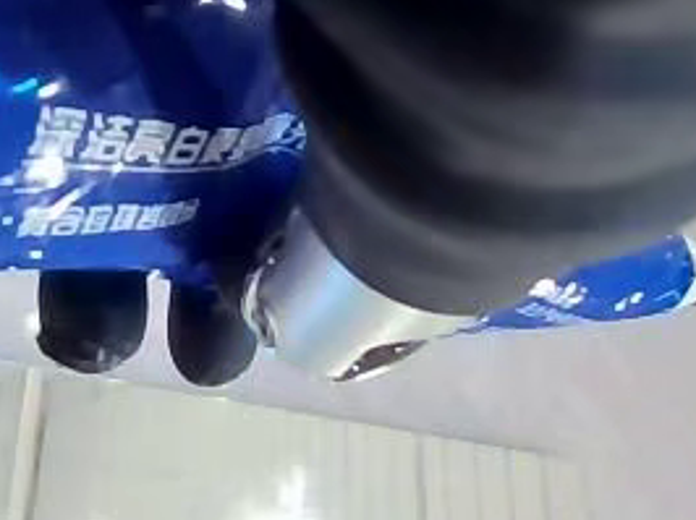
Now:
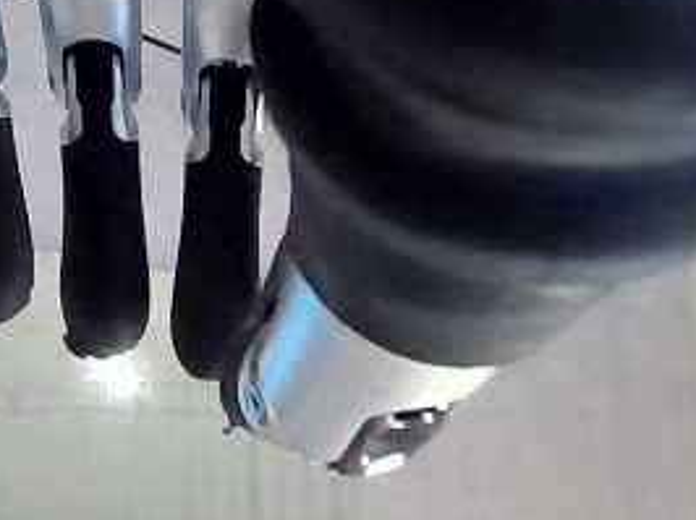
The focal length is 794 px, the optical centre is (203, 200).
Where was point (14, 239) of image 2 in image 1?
moved
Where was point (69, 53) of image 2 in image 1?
moved
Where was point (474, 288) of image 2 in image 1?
on the gripper
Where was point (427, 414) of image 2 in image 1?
on the gripper
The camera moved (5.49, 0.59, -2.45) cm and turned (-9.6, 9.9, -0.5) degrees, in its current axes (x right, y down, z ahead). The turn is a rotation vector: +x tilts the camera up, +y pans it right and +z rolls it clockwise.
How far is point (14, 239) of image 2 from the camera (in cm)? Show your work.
In image 1: it moved, so can't triangulate
Estimated depth ≈ 14.1 cm
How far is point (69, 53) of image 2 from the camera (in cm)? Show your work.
In image 1: it moved, so can't triangulate
Estimated depth ≈ 14.3 cm
